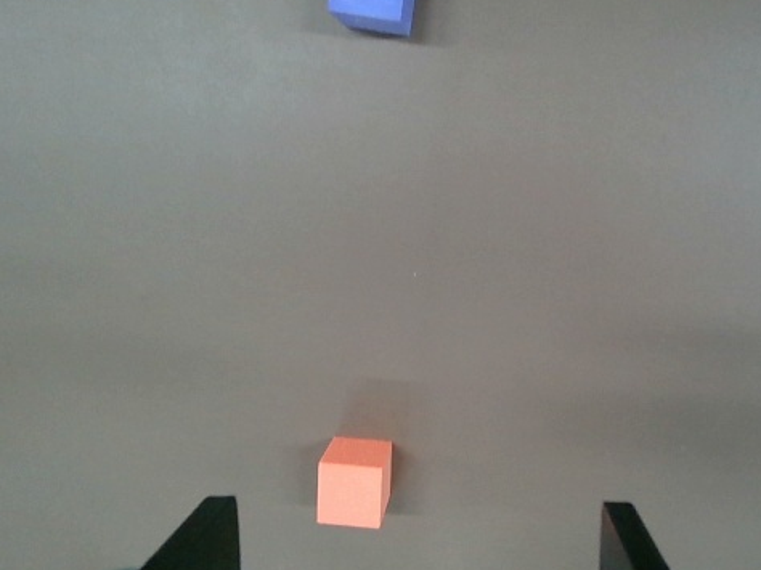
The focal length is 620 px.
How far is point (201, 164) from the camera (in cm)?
58.0
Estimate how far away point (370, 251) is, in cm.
59.2
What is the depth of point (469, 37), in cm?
55.0
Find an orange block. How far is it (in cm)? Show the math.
Pixel: (354, 485)
Opposite edges: (350, 525), (357, 438)
Size in pixels = √((357 − 350)² + (525 − 438)²) = 87 px
Actual size ≈ 8.1 cm
Distance from the camera = focal length × actual size / size in pixels = 620 × 8.1 / 87 = 57.7 cm
